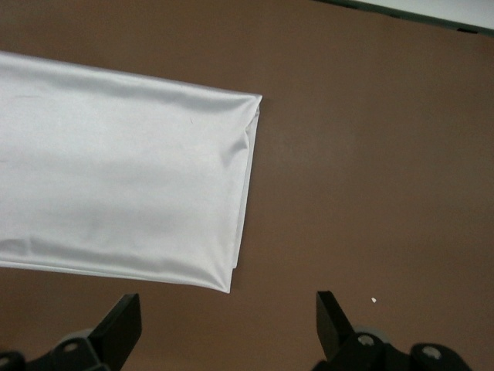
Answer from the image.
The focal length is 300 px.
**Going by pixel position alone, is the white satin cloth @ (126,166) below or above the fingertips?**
Above

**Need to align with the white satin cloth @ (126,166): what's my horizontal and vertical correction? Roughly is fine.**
Left 20 cm, up 5 cm

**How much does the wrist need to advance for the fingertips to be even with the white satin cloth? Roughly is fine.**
36 cm

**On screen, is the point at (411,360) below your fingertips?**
Yes

